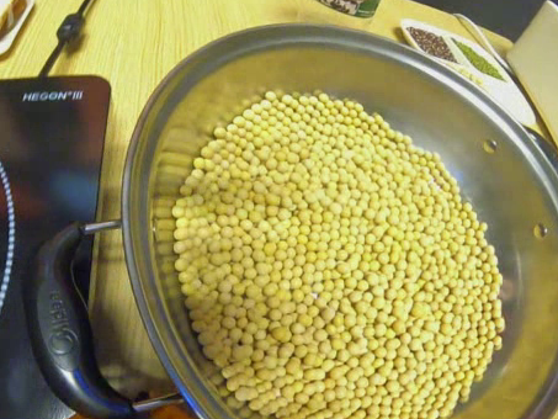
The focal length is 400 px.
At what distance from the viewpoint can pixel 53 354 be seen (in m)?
0.090

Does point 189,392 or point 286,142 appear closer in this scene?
point 189,392

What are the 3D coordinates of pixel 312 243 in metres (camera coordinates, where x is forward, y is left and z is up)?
(0.202, -0.018, -0.019)

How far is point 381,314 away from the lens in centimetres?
19.5

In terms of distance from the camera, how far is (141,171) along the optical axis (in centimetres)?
14.0

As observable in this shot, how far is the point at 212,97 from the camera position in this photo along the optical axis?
7.56 inches

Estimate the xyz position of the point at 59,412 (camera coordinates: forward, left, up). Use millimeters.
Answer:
(104, 71, -83)

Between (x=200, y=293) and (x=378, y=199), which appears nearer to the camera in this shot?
(x=200, y=293)

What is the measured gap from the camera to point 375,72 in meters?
0.247

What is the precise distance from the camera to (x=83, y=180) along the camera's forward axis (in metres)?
0.154

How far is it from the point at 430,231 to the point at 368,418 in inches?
5.10

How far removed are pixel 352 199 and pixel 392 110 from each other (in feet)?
0.295

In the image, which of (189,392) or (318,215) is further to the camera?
(318,215)

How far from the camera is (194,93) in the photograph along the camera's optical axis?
0.174 m

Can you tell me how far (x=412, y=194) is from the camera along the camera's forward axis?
24.5 cm

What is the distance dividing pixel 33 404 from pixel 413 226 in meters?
0.223

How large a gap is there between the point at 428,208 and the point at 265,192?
11.2cm
